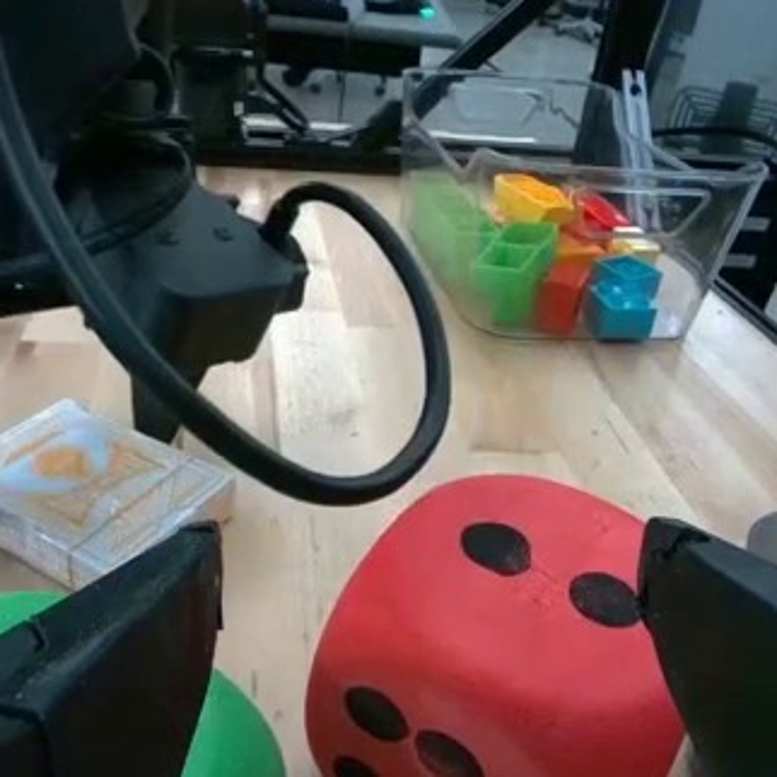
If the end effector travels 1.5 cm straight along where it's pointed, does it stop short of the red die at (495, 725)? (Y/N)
Y.

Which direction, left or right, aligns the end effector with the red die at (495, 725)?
right

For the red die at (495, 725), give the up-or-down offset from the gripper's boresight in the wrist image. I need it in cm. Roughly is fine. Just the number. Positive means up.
-6

